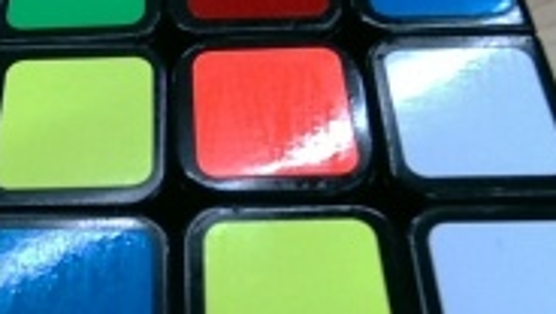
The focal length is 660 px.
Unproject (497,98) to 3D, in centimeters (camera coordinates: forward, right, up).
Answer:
(8.1, 2.5, 0.7)

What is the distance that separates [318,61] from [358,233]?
0.89 inches

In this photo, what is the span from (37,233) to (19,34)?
0.03 metres

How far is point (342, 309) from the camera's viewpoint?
66 millimetres

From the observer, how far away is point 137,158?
0.07 meters

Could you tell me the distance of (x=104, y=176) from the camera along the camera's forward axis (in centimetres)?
7.0

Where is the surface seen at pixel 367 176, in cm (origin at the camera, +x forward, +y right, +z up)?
(7.4, 0.9, -0.2)

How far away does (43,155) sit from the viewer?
7.1cm

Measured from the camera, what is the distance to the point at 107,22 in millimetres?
81

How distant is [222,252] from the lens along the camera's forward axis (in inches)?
2.64

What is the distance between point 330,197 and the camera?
7.3 cm

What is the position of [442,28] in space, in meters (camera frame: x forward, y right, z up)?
(0.085, 0.020, 0.016)

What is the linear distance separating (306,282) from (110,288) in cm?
2.0

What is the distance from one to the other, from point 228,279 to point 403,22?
0.131ft

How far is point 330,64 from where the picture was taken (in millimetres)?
81

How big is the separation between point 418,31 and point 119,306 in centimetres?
4.9

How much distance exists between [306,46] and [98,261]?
0.04 metres

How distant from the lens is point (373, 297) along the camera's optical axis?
67 mm
